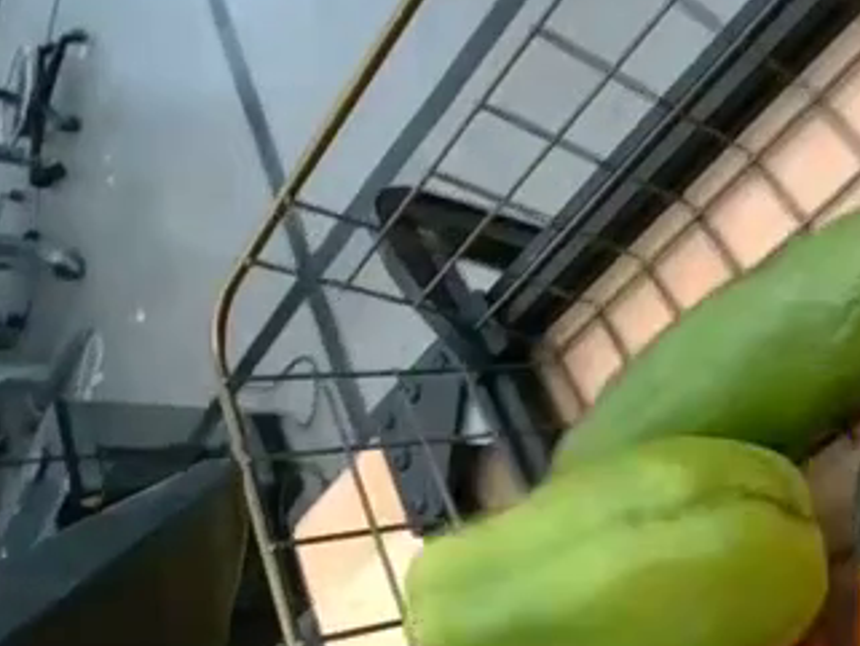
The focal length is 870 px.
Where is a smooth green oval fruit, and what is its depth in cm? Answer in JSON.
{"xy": [636, 585], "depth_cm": 20.5}
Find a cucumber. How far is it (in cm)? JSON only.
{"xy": [797, 349], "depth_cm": 21.3}
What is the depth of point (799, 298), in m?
0.210
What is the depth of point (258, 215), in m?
2.305
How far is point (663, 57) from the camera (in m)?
1.368
